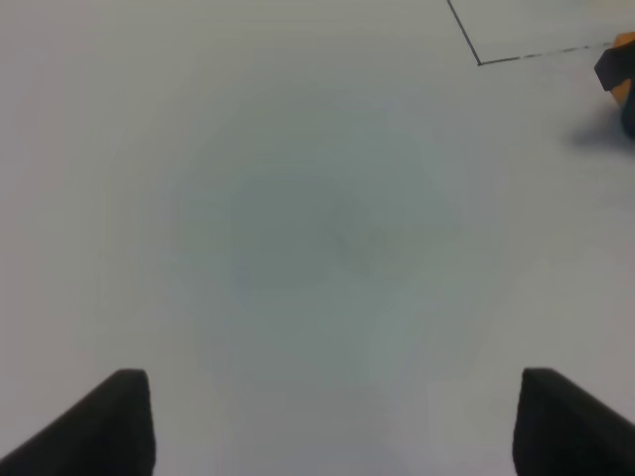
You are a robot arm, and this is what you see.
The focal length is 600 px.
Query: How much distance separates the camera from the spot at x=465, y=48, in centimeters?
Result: 51.8 centimeters
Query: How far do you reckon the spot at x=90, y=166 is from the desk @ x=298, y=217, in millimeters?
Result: 170 millimeters
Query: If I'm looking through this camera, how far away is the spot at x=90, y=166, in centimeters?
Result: 46.6 centimeters
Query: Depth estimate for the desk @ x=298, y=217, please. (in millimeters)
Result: 427 millimeters
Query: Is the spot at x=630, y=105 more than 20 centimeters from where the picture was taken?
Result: Yes
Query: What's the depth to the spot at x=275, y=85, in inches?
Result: 19.9 inches
